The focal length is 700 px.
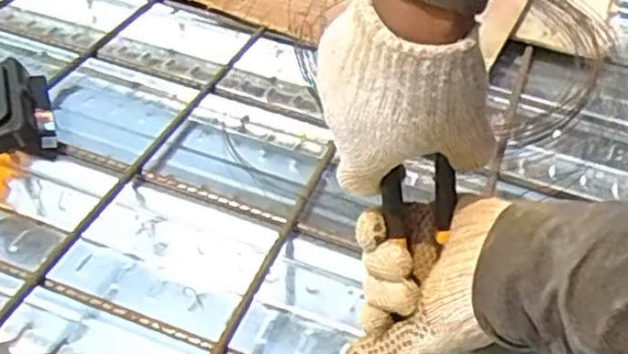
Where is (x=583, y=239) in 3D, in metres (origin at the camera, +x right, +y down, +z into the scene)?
(0.140, 0.033, 0.362)

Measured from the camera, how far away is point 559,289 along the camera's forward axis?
36.0 centimetres

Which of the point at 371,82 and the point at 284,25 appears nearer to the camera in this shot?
the point at 371,82

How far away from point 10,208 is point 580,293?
55.2 centimetres

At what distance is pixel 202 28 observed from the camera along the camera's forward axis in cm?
93.3

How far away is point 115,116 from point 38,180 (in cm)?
10.6

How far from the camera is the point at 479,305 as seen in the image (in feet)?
1.303

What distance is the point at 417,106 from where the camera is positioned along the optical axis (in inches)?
14.26

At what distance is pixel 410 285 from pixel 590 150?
47.0 cm

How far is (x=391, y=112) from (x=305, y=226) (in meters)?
0.265

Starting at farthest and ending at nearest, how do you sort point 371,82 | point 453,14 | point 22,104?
1. point 22,104
2. point 371,82
3. point 453,14

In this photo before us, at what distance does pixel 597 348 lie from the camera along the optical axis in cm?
35.1

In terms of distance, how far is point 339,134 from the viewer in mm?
403

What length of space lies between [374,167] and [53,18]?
0.751 meters

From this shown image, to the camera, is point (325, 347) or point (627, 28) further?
point (627, 28)

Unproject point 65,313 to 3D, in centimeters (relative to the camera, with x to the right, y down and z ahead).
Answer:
(-21.4, 11.7, 60.0)

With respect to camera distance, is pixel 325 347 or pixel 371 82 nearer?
pixel 371 82

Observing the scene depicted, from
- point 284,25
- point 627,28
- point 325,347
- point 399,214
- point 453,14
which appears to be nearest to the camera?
point 453,14

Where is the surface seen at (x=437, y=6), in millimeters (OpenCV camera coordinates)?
(58, -80, 329)

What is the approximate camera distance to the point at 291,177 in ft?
2.215

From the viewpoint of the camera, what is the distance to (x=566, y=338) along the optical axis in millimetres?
380

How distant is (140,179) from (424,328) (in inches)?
13.12

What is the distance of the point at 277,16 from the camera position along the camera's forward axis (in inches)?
33.71
